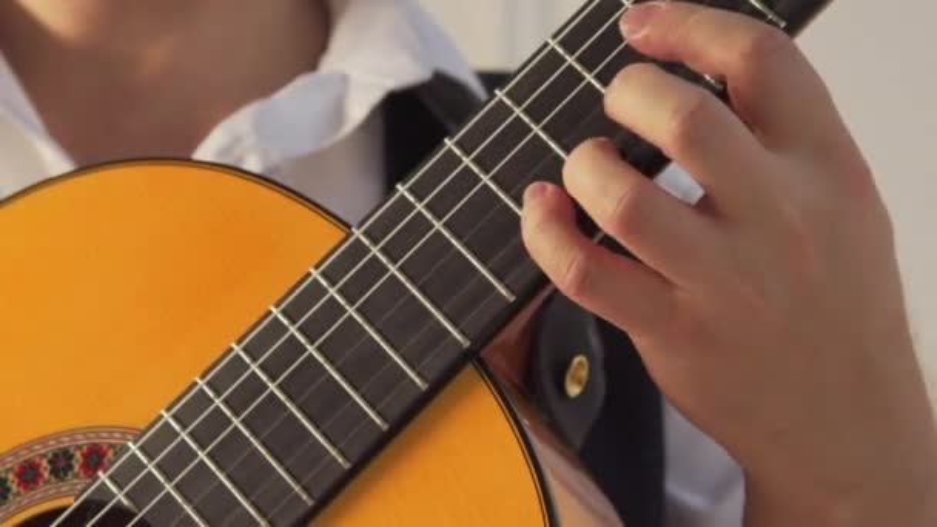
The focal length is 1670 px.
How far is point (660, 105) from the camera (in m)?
0.492
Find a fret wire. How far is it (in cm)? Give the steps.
Pixel: (255, 443)
Opposite edges: (196, 378), (313, 504)
Size in pixels = sqrt((313 - 196)^2 + (504 - 378)^2) = 172 px
Physical size: about 5.7 cm
Distance = focal length * physical size / size in pixels = 1670 * 5.7 / 172 = 55.3 cm
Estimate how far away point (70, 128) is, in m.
0.694
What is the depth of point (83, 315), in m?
0.575
